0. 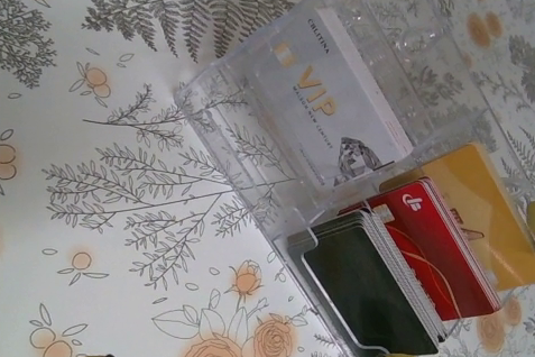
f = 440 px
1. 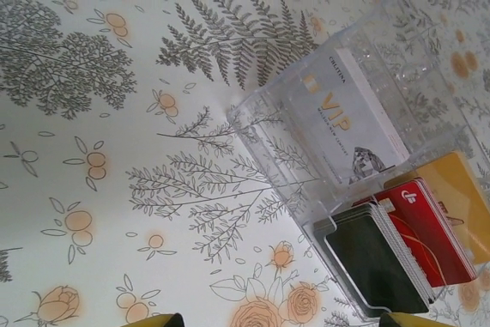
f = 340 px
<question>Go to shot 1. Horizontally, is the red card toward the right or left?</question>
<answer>right</answer>
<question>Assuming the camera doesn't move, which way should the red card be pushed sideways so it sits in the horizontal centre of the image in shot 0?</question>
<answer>left</answer>
